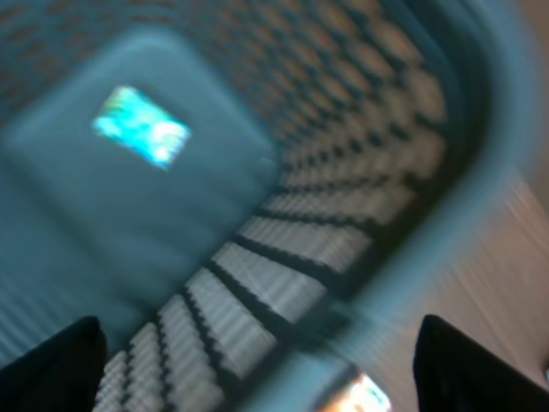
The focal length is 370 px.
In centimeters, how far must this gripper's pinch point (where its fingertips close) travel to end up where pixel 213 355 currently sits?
12.5

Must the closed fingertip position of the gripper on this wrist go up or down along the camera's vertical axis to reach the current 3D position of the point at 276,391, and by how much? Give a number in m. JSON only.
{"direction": "down", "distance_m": 0.042}

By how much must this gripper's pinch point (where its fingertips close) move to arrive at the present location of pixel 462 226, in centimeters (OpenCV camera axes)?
(9.1, -2.5, 7.5)

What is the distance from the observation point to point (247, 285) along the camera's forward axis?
25.9cm

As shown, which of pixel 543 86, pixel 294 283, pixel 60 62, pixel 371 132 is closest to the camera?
pixel 294 283

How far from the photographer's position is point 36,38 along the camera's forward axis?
0.280 meters

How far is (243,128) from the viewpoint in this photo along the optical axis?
40.2 cm

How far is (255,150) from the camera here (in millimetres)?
404

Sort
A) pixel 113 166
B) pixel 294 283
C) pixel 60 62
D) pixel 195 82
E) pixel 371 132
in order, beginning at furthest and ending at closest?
1. pixel 195 82
2. pixel 113 166
3. pixel 60 62
4. pixel 371 132
5. pixel 294 283

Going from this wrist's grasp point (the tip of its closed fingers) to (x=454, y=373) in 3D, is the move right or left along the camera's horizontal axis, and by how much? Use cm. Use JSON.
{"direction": "right", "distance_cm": 4.2}

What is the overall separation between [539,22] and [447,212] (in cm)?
39.1

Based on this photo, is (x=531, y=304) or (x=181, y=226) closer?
(x=181, y=226)

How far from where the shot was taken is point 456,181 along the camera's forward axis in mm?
178

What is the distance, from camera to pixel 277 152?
402mm

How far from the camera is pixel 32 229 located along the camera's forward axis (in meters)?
0.339

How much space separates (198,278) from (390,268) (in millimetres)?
228

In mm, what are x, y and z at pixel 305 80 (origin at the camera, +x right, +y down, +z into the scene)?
(24, -97, 292)

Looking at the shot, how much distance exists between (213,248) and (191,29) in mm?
219

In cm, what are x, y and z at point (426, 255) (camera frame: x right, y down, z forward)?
(6.4, 2.1, 16.5)

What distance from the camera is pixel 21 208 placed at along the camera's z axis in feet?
1.104

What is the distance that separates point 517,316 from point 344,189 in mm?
404

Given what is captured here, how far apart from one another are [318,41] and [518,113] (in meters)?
0.129

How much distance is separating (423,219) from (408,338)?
0.098 meters

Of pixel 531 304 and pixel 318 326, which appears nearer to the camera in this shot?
pixel 318 326

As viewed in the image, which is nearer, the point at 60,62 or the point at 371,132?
the point at 371,132

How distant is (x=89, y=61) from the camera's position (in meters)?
0.350

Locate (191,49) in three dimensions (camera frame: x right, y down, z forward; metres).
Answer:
(-0.087, -0.163, 0.381)
